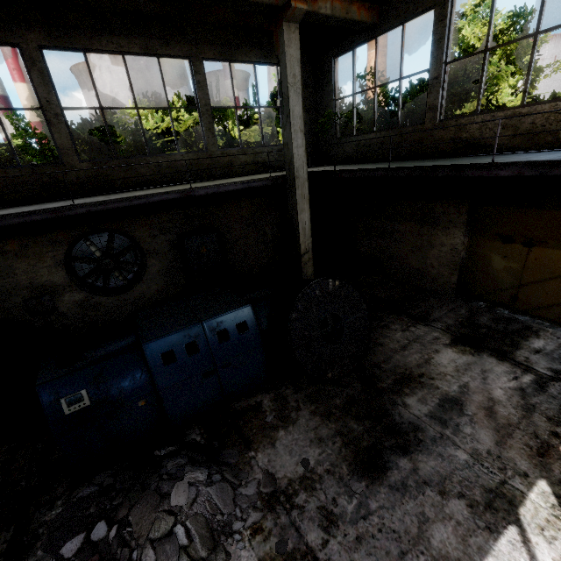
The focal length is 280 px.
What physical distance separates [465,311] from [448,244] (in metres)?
2.03

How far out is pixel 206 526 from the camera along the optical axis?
3717mm

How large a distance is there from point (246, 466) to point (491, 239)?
8.19m

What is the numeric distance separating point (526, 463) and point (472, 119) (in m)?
7.39

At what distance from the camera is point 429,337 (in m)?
7.09

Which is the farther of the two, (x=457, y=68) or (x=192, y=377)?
(x=457, y=68)

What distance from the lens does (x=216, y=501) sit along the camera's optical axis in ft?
13.0

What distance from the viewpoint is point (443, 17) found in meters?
6.87

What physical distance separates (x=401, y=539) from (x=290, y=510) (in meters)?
1.43

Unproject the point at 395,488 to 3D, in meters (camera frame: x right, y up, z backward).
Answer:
(1.65, -2.98, -4.02)

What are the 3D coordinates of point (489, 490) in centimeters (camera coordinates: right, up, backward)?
(289, -290, -388)

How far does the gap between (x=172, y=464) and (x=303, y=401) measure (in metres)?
2.53

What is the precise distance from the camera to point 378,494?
3.97m

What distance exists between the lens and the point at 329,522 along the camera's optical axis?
3727mm

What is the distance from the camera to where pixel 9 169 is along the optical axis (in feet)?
23.3

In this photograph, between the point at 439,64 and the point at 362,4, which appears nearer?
the point at 439,64

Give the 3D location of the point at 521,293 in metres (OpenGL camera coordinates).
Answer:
(6.42, -0.34, -7.46)

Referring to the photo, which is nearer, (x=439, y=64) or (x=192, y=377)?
(x=192, y=377)

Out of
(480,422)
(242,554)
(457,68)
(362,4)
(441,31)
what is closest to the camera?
(242,554)

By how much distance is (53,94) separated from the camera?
7145 mm

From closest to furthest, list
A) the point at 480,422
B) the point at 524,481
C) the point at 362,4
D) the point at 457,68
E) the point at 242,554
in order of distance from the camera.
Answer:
1. the point at 242,554
2. the point at 524,481
3. the point at 480,422
4. the point at 362,4
5. the point at 457,68

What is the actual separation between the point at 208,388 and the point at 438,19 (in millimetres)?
10198

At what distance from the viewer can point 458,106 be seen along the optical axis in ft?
34.8
